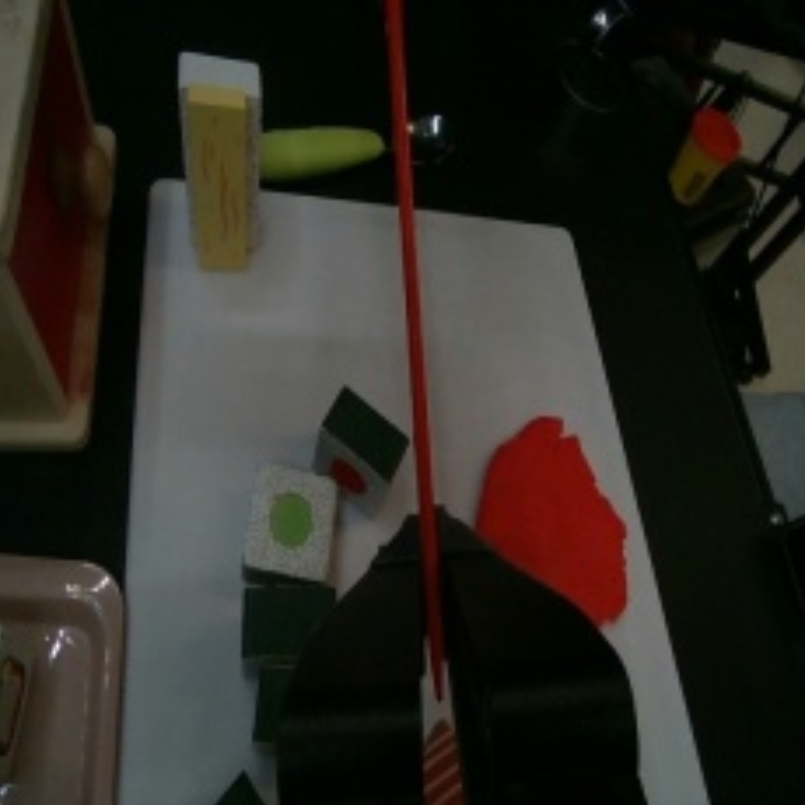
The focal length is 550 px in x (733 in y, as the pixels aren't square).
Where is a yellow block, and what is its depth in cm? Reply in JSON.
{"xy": [215, 127], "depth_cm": 24.6}
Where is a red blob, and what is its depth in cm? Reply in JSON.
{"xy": [544, 512], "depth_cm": 29.8}
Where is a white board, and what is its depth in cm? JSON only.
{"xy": [243, 372], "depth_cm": 28.6}
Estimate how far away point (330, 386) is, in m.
0.30
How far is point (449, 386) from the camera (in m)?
0.32
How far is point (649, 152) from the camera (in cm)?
44.9
